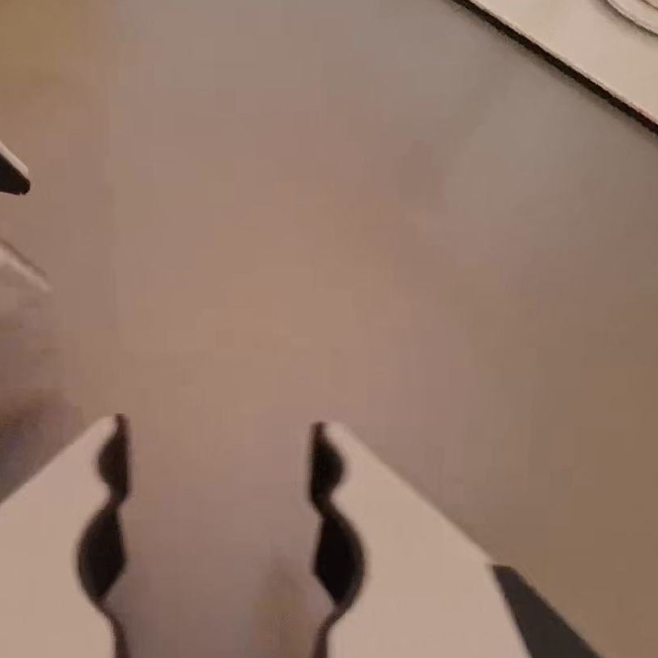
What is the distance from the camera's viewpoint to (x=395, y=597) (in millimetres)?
83

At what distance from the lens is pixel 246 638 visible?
0.487 feet

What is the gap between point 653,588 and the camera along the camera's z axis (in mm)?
181

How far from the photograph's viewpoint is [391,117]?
11.37 inches

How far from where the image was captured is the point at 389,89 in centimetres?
29.9

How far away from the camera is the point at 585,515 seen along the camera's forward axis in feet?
0.629
